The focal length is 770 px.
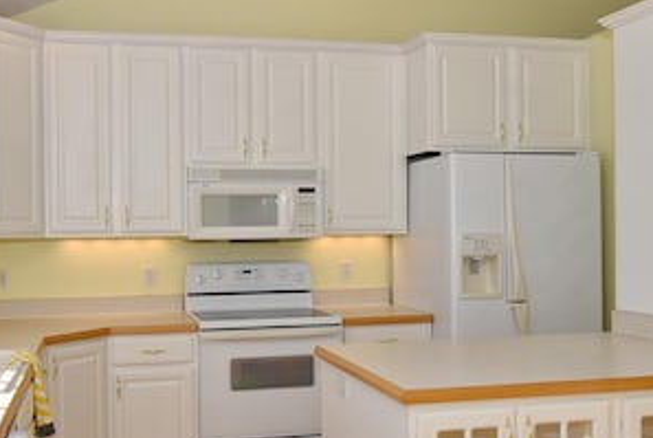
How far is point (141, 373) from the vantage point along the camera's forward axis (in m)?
3.63

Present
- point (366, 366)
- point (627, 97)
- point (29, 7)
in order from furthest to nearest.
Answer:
point (29, 7), point (627, 97), point (366, 366)

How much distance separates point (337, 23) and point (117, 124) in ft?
4.80

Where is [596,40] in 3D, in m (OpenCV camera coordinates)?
(1.45, -0.96, 4.32)

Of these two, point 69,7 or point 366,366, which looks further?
point 69,7

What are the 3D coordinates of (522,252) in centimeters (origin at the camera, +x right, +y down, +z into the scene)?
(97, 17, 395)

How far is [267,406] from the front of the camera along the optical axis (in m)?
3.77

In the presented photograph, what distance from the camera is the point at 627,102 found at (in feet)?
10.7

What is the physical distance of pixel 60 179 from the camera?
370cm

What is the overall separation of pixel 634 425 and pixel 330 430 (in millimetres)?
1014

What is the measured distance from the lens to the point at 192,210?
389 centimetres

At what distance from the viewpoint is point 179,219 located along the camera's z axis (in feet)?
12.8

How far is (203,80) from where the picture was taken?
3925mm

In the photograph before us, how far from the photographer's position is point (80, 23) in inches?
160

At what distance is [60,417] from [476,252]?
2.13 metres

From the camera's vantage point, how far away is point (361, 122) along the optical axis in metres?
4.19

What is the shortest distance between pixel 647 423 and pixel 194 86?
8.46ft

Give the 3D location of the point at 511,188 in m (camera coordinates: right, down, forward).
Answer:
(0.92, -0.15, 3.97)

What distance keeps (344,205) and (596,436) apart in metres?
2.07

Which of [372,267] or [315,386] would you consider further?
[372,267]

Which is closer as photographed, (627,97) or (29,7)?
(627,97)

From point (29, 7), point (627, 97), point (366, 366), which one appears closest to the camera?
point (366, 366)

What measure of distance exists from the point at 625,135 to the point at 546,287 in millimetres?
1001
